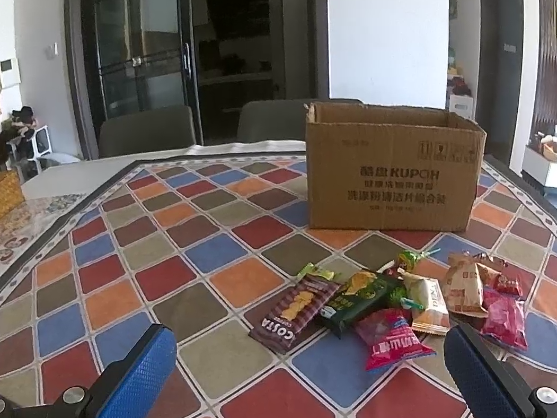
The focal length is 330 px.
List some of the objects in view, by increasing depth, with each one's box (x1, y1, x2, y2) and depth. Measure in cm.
- red snack packet: [355, 309, 436, 371], 24.5 cm
- red snack packet: [481, 288, 527, 350], 26.4 cm
- beige snack packet: [400, 272, 450, 335], 27.1 cm
- brown snack packet: [445, 254, 488, 318], 29.3 cm
- dark green snack packet: [319, 271, 401, 337], 30.1 cm
- red snack packet: [493, 273, 523, 298], 31.5 cm
- brown cardboard box: [306, 103, 486, 232], 39.2 cm
- gray chair: [237, 99, 362, 143], 88.0 cm
- gray chair: [99, 105, 196, 158], 95.9 cm

